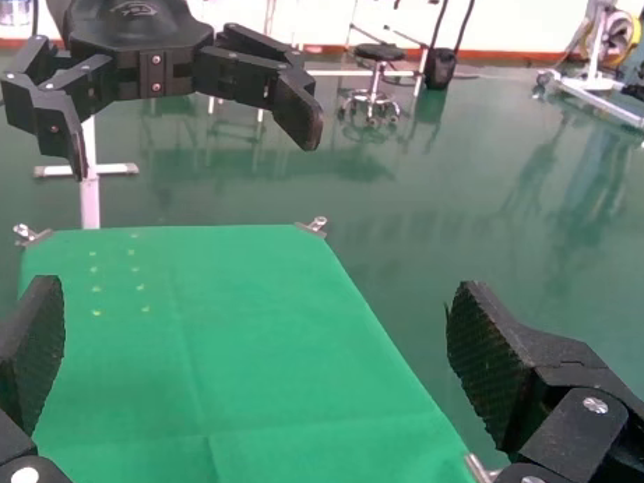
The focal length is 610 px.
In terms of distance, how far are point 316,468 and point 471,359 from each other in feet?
2.18

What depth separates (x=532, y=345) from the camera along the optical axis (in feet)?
0.42

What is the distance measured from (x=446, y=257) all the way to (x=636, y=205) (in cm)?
94.3

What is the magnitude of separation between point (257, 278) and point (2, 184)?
1498mm

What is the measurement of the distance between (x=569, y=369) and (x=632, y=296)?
221.8cm

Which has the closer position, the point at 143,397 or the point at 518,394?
the point at 518,394

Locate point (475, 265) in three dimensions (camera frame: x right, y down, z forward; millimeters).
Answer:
(519, 87, 2221)

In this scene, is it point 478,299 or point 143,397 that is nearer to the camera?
point 478,299

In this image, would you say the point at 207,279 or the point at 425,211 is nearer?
the point at 207,279

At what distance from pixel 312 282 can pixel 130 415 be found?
0.42 meters

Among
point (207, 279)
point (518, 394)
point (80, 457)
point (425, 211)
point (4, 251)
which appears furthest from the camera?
point (425, 211)

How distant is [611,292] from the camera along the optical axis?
2.14 meters

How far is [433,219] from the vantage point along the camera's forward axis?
2.47 m

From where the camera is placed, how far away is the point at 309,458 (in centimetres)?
77.0

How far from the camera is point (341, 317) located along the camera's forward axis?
1022mm

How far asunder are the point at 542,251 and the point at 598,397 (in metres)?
2.33

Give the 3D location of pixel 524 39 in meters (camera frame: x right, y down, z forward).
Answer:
(1.265, -1.287, 4.183)

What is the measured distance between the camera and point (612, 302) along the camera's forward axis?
2098mm

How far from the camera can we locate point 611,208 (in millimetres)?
2653

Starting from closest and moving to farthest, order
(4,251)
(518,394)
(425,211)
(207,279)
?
1. (518,394)
2. (207,279)
3. (4,251)
4. (425,211)

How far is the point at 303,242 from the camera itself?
1.22 meters

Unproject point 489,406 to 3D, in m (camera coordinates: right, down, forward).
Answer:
(0.035, 0.036, 0.136)

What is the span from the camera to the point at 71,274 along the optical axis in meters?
1.07
